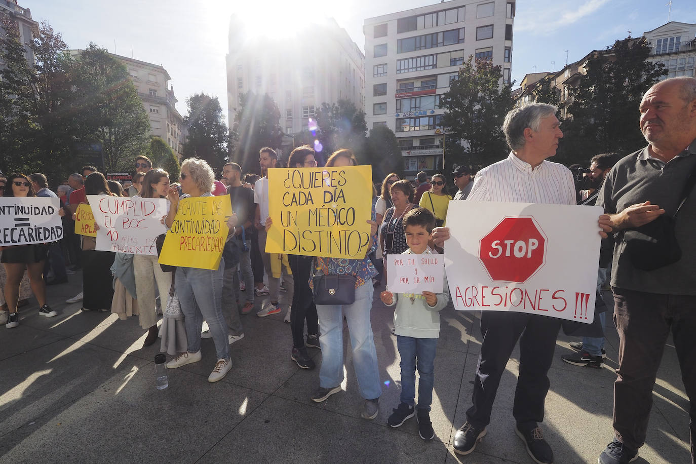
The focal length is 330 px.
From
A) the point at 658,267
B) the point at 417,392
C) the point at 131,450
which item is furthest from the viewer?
the point at 417,392

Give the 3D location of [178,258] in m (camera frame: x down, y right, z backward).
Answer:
(0.26, -1.67, -3.23)

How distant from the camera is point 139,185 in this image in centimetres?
504

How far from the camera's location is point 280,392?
3008 mm

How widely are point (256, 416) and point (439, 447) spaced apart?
4.71 ft

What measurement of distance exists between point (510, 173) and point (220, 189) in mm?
3849

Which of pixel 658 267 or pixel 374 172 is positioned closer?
pixel 658 267

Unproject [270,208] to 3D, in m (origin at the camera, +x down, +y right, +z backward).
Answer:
(-0.20, -0.68, -2.90)

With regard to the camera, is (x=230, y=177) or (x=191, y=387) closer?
(x=191, y=387)

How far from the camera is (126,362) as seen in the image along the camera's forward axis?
11.8 feet

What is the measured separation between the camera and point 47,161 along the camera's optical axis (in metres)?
18.9

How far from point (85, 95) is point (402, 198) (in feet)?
87.2

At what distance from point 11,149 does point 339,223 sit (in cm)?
2363

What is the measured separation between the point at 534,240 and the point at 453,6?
52.7m

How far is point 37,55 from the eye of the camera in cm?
2048

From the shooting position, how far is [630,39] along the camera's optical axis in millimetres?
16312

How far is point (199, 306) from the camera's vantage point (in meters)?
3.27

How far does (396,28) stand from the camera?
47.5 m

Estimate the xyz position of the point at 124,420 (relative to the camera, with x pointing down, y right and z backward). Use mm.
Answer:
(1514, -1795, -2645)

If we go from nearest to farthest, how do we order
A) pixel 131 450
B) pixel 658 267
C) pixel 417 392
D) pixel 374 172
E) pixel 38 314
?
1. pixel 658 267
2. pixel 131 450
3. pixel 417 392
4. pixel 38 314
5. pixel 374 172

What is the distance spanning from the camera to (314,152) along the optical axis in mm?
3379

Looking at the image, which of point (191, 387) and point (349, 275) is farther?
point (191, 387)

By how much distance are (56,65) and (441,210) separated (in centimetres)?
2722
